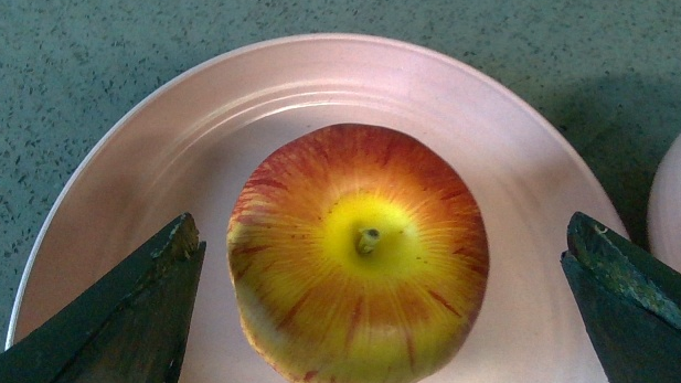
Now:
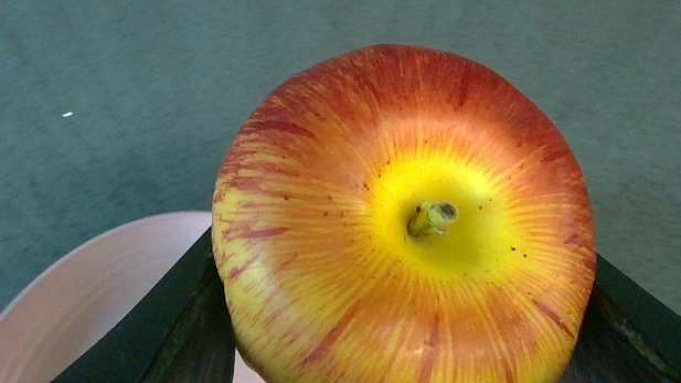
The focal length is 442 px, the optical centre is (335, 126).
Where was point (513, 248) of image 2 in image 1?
moved
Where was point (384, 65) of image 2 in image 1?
moved
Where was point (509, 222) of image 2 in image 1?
moved
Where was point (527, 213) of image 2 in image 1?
moved
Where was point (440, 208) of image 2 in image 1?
moved
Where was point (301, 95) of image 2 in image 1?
moved
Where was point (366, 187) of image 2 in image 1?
moved
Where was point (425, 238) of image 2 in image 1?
moved
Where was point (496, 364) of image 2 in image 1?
moved
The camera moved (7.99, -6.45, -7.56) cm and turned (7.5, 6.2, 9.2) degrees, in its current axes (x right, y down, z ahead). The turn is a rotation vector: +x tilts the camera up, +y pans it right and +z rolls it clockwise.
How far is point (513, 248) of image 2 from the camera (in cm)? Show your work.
Same point in image 1: it moved, so can't triangulate
Depth ≈ 7.0 cm
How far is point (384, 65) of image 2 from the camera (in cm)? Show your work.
Same point in image 1: it moved, so can't triangulate
Depth ≈ 7.8 cm
